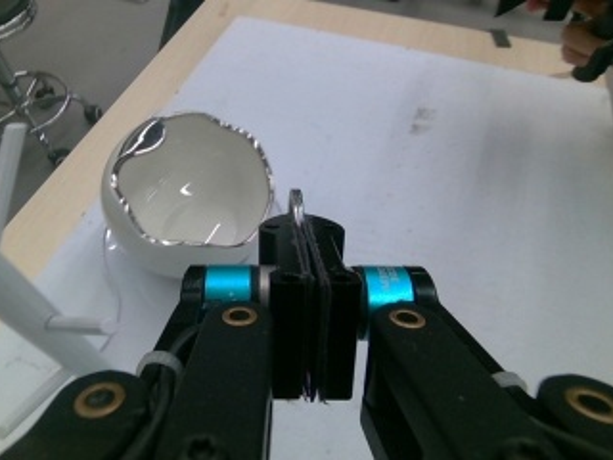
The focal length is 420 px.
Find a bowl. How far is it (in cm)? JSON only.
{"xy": [186, 181], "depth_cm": 37.2}
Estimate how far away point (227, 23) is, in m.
0.634
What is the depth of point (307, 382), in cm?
8.8
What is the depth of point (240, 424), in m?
0.051
